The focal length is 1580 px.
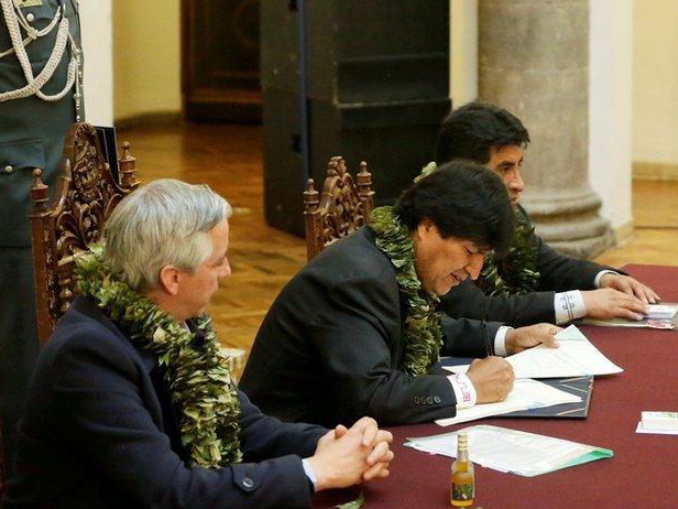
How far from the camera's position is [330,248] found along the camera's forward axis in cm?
331

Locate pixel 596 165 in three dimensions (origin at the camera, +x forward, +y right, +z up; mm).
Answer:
(7739, 1262, 435)

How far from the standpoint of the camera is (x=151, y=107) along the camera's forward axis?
1231 cm

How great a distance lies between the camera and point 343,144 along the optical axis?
25.6ft

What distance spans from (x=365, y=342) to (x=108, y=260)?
2.16ft

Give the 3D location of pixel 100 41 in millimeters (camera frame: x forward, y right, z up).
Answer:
(5798, -867, 775)

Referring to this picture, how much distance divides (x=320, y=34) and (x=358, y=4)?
26cm

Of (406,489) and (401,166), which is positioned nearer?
(406,489)

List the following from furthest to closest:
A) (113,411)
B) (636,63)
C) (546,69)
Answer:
(636,63) > (546,69) > (113,411)

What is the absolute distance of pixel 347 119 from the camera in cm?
773

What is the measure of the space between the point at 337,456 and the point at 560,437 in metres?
0.52

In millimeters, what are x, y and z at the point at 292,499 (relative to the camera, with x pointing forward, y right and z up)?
(2461, -72, -379)

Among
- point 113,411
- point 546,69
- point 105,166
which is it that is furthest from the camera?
point 546,69

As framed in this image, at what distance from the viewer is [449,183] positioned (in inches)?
128

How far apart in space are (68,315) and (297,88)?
5.58 metres

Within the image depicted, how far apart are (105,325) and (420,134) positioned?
5.54m

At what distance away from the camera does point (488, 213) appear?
3.20 m

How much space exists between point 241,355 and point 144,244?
2892 millimetres

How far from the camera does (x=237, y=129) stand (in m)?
11.9

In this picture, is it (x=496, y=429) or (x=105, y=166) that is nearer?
(x=496, y=429)

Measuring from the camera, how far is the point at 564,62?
289 inches

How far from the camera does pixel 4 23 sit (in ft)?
12.7
